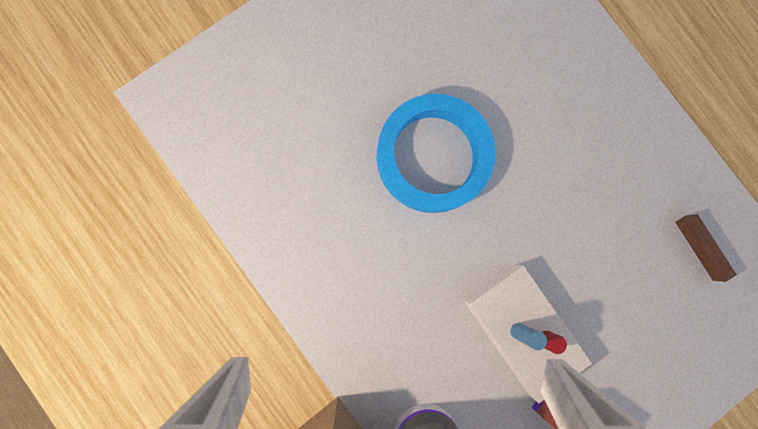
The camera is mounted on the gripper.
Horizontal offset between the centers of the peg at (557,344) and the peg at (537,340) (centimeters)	2.6
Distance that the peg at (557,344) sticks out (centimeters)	2.2
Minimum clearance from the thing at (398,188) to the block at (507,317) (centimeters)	7.3
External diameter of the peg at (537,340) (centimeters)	1.4
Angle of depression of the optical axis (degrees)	85
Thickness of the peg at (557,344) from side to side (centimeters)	1.6
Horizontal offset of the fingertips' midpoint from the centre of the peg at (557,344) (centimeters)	15.6
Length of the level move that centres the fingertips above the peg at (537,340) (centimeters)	13.0
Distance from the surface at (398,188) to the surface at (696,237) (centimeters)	27.8
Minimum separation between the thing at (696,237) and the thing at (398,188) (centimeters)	18.6
